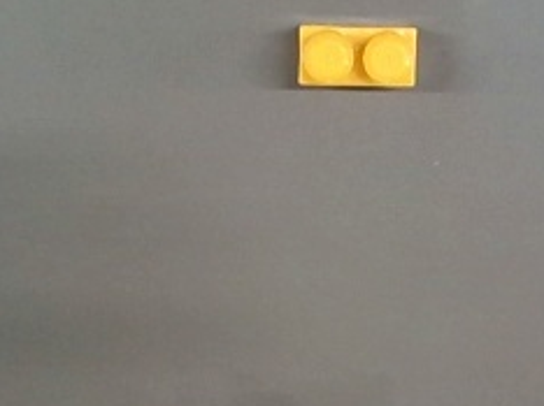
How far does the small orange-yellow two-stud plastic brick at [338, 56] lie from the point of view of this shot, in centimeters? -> Around 46.9 cm.
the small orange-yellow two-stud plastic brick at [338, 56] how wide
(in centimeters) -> Looks like 3.2 cm.
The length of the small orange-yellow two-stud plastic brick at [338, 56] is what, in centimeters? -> 5.9 cm end to end.
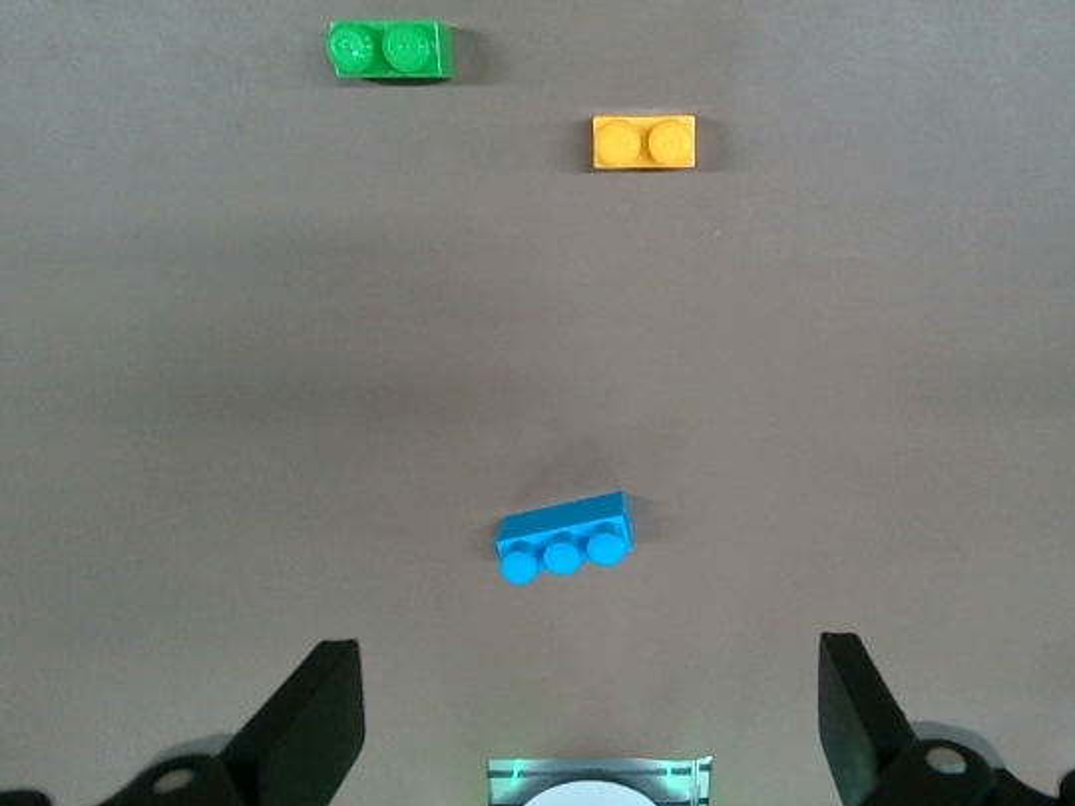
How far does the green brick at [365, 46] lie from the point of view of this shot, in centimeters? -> Around 43.9 cm.
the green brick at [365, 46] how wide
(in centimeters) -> Looks like 3.2 cm.
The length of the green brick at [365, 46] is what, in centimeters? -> 6.8 cm end to end.
